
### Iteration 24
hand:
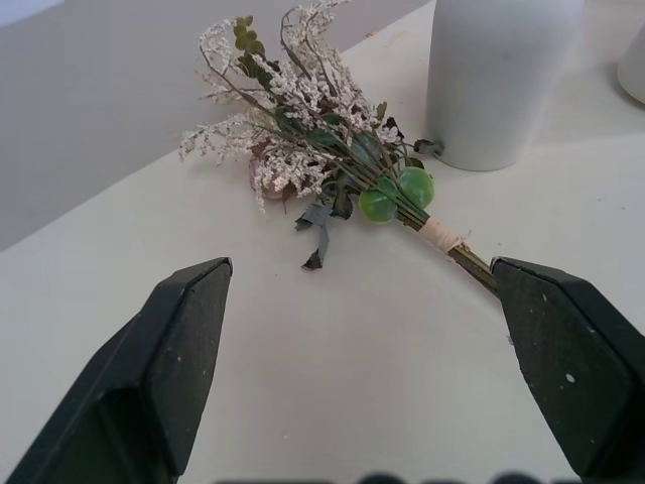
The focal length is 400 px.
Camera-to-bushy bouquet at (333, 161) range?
25 cm
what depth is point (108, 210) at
32 cm
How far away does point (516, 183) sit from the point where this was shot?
27 cm

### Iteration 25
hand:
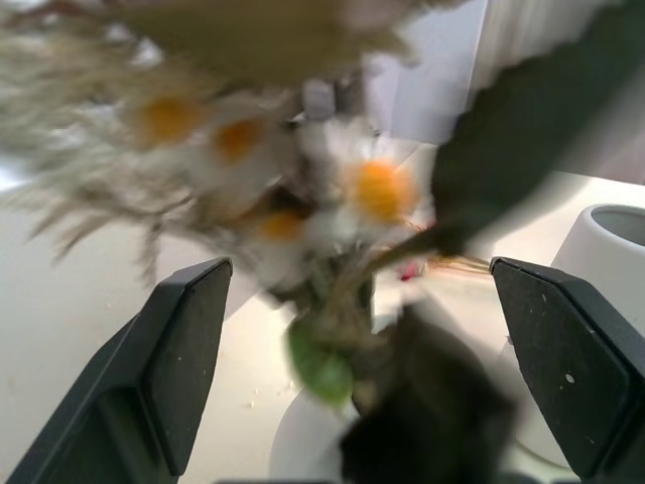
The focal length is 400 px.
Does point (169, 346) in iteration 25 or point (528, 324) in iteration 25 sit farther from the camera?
Point (528, 324) in iteration 25

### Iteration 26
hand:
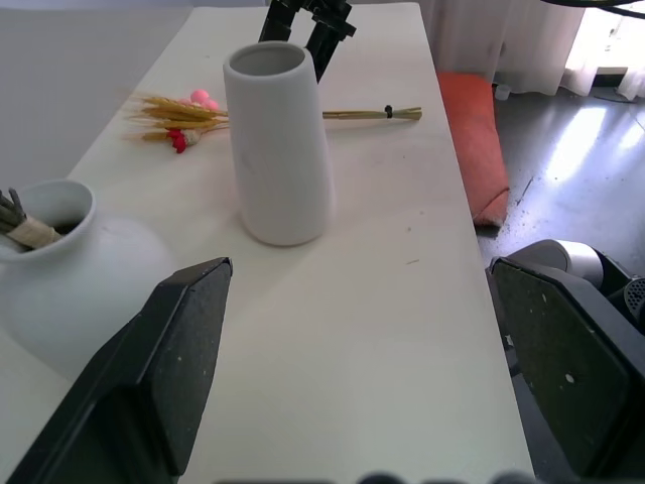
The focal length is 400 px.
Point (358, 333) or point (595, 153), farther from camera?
Point (595, 153)
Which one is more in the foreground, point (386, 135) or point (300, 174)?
Point (300, 174)
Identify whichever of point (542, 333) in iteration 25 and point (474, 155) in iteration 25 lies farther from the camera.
Point (474, 155) in iteration 25
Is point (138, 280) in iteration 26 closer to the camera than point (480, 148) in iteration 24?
Yes
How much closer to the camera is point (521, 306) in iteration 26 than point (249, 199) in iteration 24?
21 cm
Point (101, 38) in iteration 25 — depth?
8 cm
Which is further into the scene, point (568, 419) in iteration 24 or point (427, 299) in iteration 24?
Point (427, 299) in iteration 24
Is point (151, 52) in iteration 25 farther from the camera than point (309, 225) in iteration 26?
No
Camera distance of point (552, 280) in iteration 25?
8 cm
